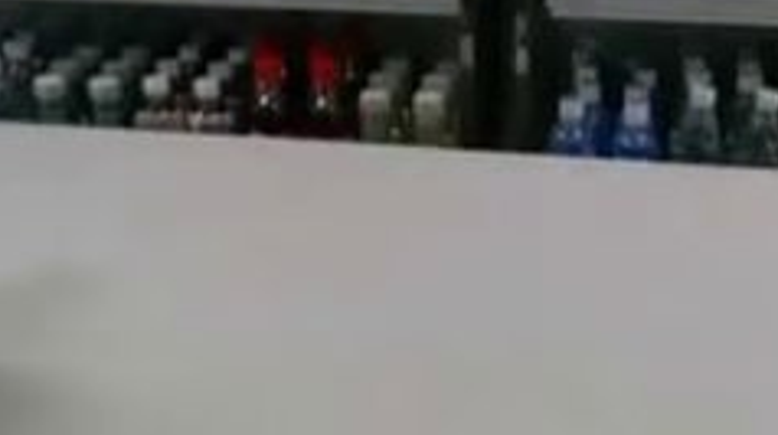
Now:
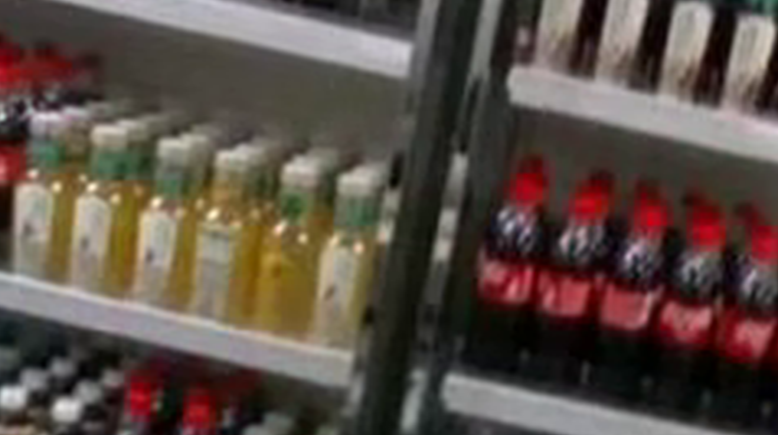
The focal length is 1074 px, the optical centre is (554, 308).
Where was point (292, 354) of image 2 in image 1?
out of view
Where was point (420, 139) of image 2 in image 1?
out of view
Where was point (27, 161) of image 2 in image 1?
out of view
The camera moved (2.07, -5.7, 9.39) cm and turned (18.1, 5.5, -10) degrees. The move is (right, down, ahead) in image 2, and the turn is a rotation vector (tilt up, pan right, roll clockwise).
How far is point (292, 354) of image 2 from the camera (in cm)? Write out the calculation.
Match in image 1: out of view, so can't triangulate
Depth ≈ 123.5 cm
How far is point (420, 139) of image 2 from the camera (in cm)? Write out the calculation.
Match in image 1: out of view, so can't triangulate
Depth ≈ 111.2 cm
